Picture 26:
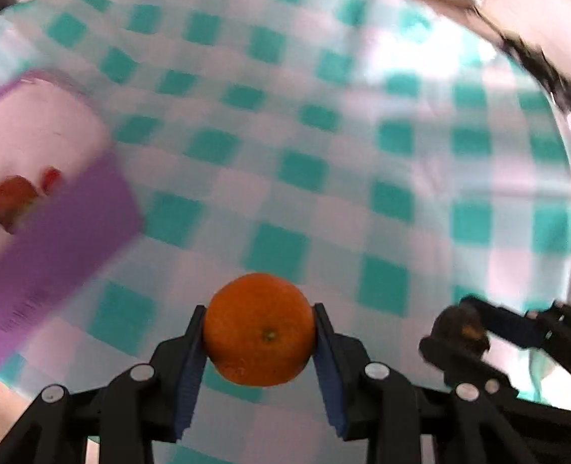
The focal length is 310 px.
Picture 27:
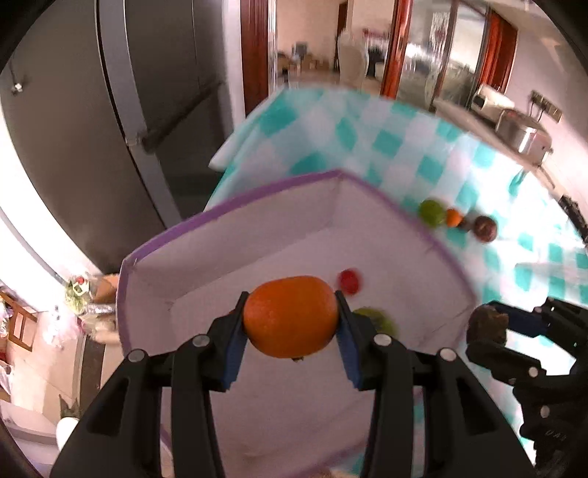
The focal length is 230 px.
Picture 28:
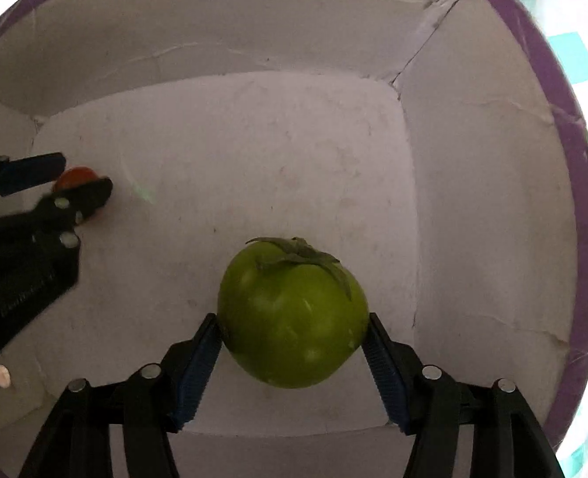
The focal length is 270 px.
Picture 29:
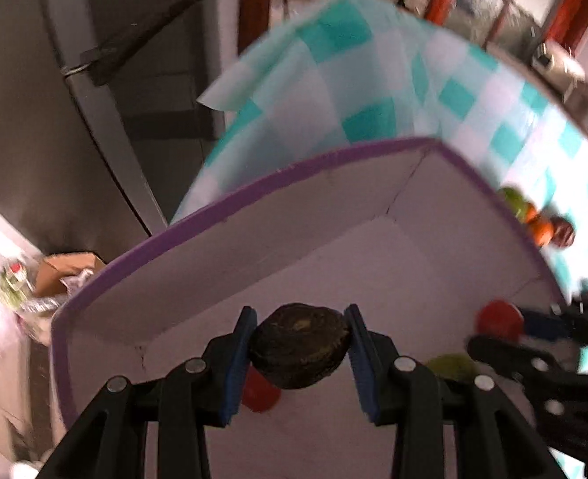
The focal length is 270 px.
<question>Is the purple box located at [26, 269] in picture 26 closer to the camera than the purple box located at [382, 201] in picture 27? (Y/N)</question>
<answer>Y</answer>
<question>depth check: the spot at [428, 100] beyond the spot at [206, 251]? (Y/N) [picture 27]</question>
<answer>Y</answer>
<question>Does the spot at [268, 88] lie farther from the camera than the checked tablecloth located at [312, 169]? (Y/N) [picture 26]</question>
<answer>Y</answer>
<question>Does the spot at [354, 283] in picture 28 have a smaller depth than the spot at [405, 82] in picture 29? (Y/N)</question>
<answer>Y</answer>
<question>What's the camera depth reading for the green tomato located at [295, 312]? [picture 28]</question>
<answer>9cm</answer>
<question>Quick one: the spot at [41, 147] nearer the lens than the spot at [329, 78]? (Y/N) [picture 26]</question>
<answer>Y</answer>
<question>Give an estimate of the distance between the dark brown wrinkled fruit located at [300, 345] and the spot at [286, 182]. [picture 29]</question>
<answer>10cm</answer>
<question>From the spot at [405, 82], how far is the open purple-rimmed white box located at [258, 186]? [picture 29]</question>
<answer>20cm</answer>
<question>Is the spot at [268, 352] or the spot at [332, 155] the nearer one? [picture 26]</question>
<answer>the spot at [268, 352]</answer>
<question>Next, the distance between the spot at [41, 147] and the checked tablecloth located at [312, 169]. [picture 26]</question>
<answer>38cm</answer>
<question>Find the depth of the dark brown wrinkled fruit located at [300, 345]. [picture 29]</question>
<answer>10cm</answer>
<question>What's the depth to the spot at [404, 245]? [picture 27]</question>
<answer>27cm</answer>
